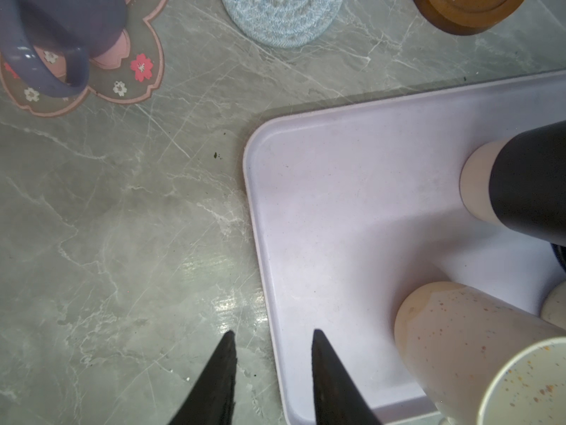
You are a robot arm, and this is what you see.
Operator: distance camera the point at (259,177)
No need to be exact.
Robot: From the viewpoint of this photo, the point at (259,177) is 0.20 m away.
Operator: i need the depth for the point at (114,406)
No need to be exact.
Robot: From where the picture was taken, the point at (114,406) is about 0.21 m away.
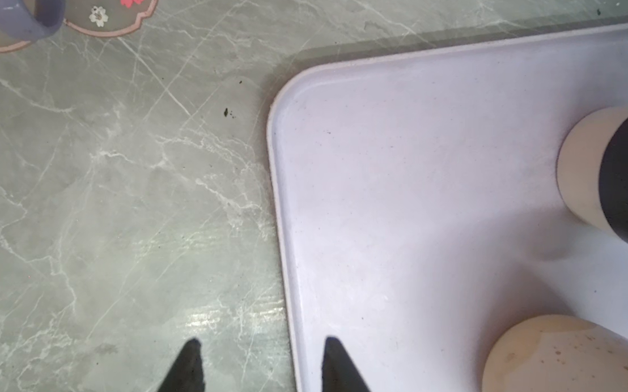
Operator: distance camera the point at (547,312)
No need to be exact.
Robot: From the viewpoint of this photo, the point at (547,312) is 0.27 m away.
Operator: i need the depth for the point at (258,172)
No need to be exact.
Robot: From where the picture was taken, the point at (258,172) is about 0.22 m away.
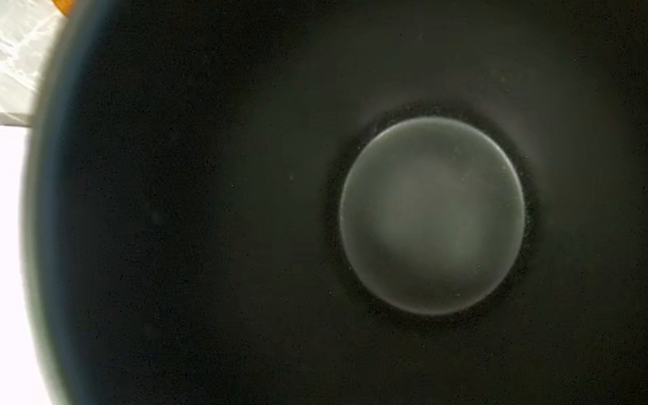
Operator: distance camera the point at (16,358)
No need to be exact.
Robot: From the viewpoint of this photo, the point at (16,358) is 0.25 m away.
Operator: i need the depth for the point at (142,196)
No need to be exact.
Robot: From where the picture was taken, the point at (142,196) is about 0.08 m away.
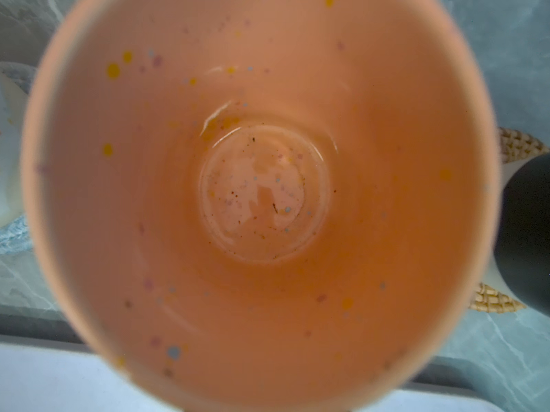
Operator: distance camera the point at (535,246)
No need to be exact.
Robot: From the viewpoint of this photo, the point at (535,246) is 0.10 m away.
Operator: i need the depth for the point at (42,379)
No need to be exact.
Robot: From where the picture was taken, the point at (42,379) is about 0.14 m away.
